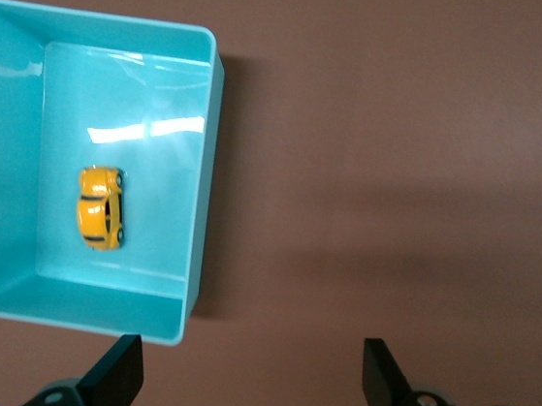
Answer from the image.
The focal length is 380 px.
How much distance separates the camera from the bin seen at (4, 97)? Tell me briefly. 42.6 centimeters or so.
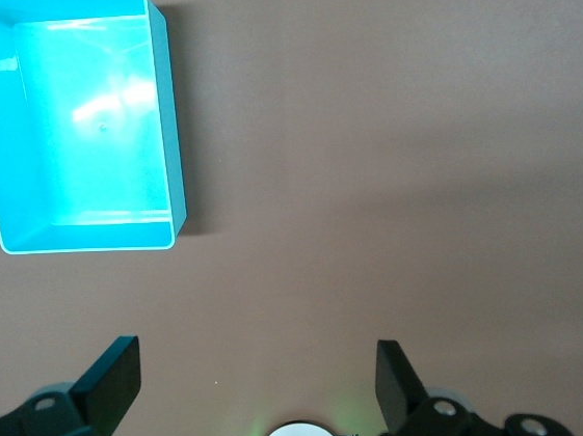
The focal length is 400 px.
How much distance separates the camera from point (249, 322)? Tell me briefly. 67.9 centimeters or so.
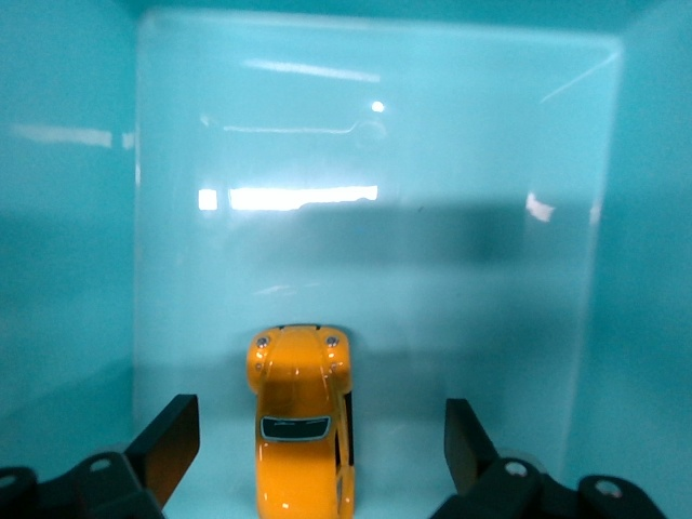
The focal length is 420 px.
How much distance separates the camera from point (151, 490)? Tell me briefly. 11.5 centimeters or so.
